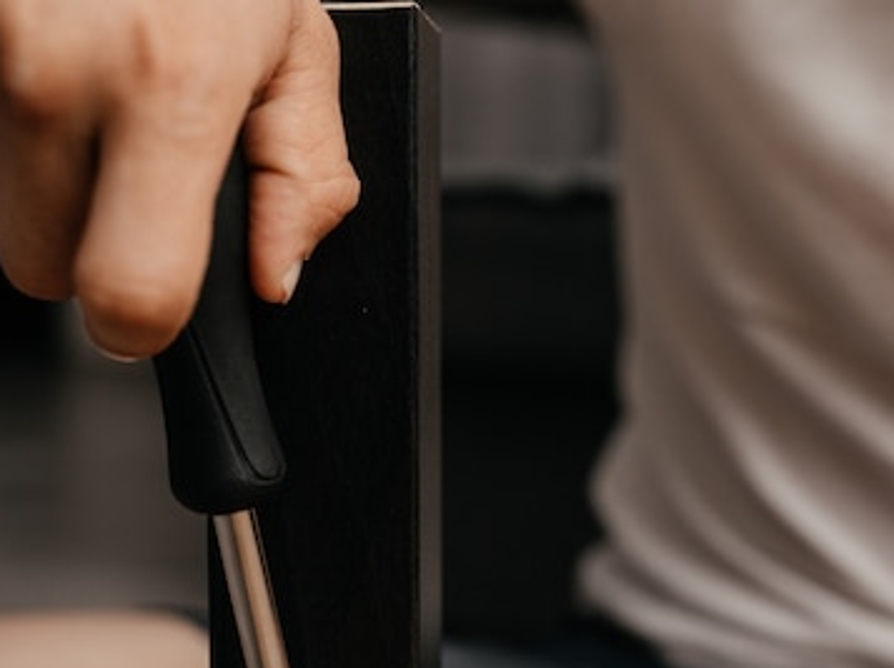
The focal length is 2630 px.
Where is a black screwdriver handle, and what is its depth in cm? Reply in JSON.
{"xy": [219, 379], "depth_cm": 53.0}
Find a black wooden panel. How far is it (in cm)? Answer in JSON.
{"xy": [354, 476], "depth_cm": 59.1}
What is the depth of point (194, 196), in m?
0.494
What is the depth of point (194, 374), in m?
0.529
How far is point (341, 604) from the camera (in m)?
0.595
